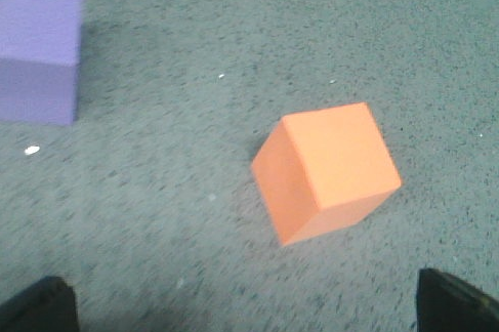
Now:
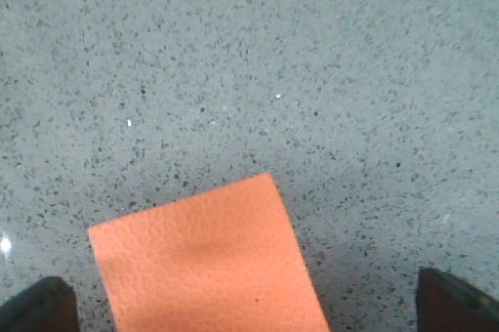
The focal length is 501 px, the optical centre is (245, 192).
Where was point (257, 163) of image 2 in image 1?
hidden
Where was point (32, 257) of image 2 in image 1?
[197, 150]
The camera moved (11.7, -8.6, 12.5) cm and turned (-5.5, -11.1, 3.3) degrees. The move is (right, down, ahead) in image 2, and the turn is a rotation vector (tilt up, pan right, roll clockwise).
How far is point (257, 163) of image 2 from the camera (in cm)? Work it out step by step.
In image 1: hidden, so can't triangulate
Depth by eye ≈ 23.0 cm
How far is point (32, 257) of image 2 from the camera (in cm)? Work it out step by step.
In image 1: (197, 150)
Lens distortion: small
Corrected for the turn = (197, 150) rotated by (5.5, 11.1, -3.3) degrees = (291, 101)
Parallax in x = 291 - 32 = 259 px
Pixels from centre = 291 - 245 = 46 px
Depth = (focal length · move right - pixels from centre · move ahead) / parallax = (501 · 11.7 - 46 · 12.5) / 259 = (5861.7 - 575) / 259 = 5286.7 / 259 = 20.4 cm
